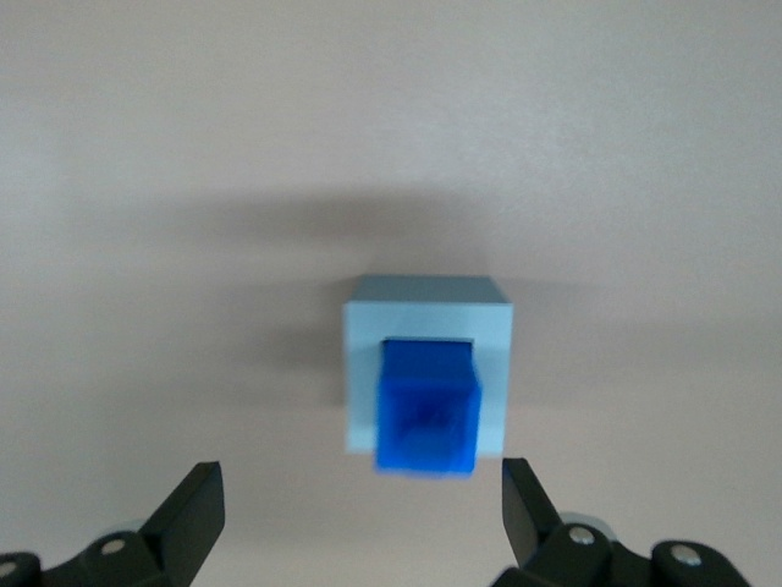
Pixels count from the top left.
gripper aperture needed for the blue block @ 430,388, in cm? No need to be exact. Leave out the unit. 5
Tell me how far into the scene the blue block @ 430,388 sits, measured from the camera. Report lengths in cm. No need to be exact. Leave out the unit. 21
